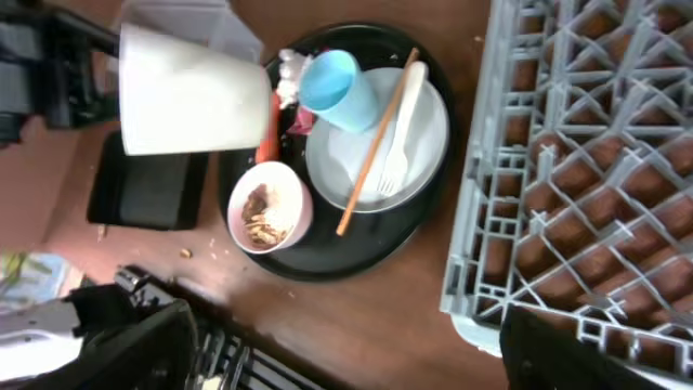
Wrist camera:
> Starting from the current fingertip position, how should the arm move in the gripper frame to reach the light-blue cup? Answer in millimeters.
It needs 11 millimetres left, 10 millimetres up and 357 millimetres forward.
> The white plastic fork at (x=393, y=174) sits on which side of the fingers, left or right?
Right for the white plastic fork.
> If we only count the gripper's forward direction, how far is the white plastic fork from the fingertips? Answer in millimeters.
324 millimetres in the pointing direction.
